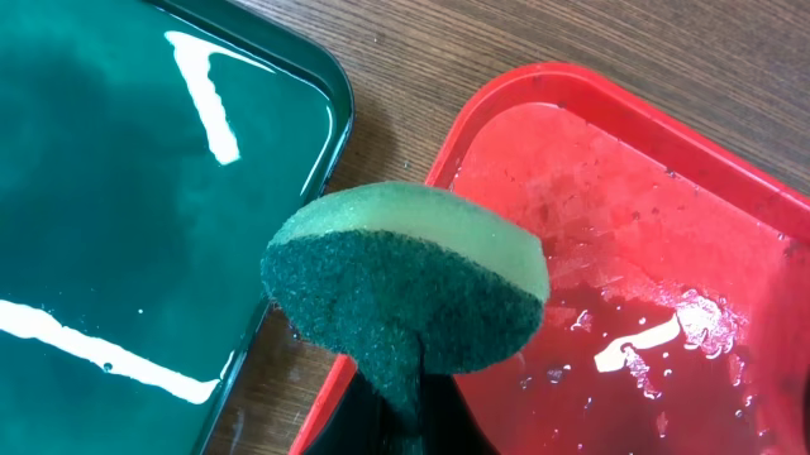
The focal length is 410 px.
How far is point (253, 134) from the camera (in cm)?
18.1
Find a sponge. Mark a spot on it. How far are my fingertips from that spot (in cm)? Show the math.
Where the fingertips would meet: pixel (401, 373), depth ~ 9.5 cm
Sponge: pixel (406, 277), depth ~ 7.1 cm
Forward = object depth - fingertip depth = 7.1 - 9.5 = -2.4 cm
Right of the fingertips ~ 0.1 cm
Down from the fingertips ~ -2.5 cm
Distance = sqrt(forward**2 + right**2 + down**2) = sqrt((-2.4)**2 + 0.1**2 + (-2.5)**2) = 3.5 cm
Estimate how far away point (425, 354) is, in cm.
7.9
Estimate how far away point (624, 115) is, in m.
0.187
